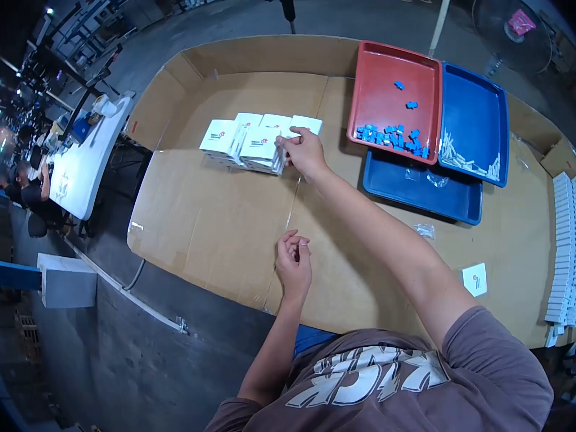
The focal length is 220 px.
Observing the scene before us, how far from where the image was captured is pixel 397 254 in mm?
328

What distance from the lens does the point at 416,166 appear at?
1.731 feet

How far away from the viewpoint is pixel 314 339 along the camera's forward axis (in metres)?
0.510

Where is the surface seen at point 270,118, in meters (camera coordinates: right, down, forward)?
(-0.050, -0.282, 0.598)

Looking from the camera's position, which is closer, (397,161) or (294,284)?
(294,284)

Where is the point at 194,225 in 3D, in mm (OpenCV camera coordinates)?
(-276, 27, 613)

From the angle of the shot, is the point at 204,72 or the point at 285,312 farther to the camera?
the point at 204,72

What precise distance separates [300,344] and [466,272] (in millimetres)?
487

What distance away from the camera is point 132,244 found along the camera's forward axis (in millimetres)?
657

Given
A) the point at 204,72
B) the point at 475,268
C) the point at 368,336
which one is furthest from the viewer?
the point at 204,72

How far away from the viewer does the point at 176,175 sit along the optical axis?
66.0 cm

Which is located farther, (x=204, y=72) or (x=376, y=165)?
(x=204, y=72)

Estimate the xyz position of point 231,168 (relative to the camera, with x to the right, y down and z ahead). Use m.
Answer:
(-0.167, -0.139, 0.629)

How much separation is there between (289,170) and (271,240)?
0.193m

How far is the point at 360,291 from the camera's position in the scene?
1.624 feet

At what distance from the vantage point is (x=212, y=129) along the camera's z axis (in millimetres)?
495

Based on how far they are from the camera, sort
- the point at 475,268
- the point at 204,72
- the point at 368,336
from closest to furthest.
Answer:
the point at 368,336 → the point at 475,268 → the point at 204,72

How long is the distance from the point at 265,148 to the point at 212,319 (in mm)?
1245

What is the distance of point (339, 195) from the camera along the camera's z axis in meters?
0.387

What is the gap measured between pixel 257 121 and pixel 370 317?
60.7 cm

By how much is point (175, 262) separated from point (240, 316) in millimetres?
843

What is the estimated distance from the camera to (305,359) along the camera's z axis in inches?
17.81

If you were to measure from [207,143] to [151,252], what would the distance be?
0.415 meters
